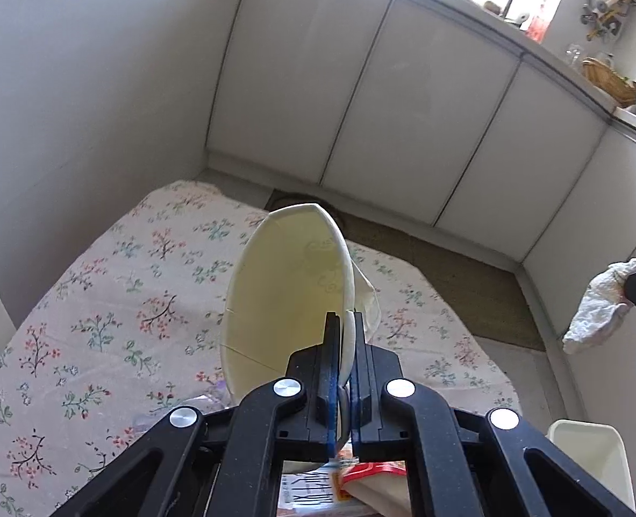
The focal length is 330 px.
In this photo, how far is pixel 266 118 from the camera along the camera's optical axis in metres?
0.917

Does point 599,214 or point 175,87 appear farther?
point 599,214

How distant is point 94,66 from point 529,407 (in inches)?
46.49

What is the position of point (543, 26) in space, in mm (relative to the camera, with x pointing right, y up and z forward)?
(989, 1039, 947)

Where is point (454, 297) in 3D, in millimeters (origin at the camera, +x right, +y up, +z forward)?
(412, -121, 944)

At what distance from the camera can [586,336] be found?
14.2 centimetres

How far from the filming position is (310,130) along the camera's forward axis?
92.2cm

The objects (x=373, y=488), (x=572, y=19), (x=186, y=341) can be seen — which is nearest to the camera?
(x=373, y=488)

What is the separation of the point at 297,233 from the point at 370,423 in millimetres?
93

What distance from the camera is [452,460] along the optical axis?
0.053m

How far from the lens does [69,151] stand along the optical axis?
0.398m

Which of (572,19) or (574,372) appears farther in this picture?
(572,19)

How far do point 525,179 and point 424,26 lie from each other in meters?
0.575

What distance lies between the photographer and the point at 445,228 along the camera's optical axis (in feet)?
3.484

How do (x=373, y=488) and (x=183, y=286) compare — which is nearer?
(x=373, y=488)

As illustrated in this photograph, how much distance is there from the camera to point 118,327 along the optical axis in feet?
0.968

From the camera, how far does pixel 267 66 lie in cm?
81.5

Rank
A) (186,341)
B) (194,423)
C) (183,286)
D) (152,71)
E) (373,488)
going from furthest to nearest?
(152,71) > (183,286) > (186,341) > (373,488) > (194,423)

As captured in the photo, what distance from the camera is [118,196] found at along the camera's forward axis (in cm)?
60.2

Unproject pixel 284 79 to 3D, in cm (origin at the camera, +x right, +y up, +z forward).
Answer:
(-10.4, 49.8, 83.4)

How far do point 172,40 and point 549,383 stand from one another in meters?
1.317

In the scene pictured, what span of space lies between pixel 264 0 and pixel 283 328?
91.8cm

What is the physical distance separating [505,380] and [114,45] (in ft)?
2.627
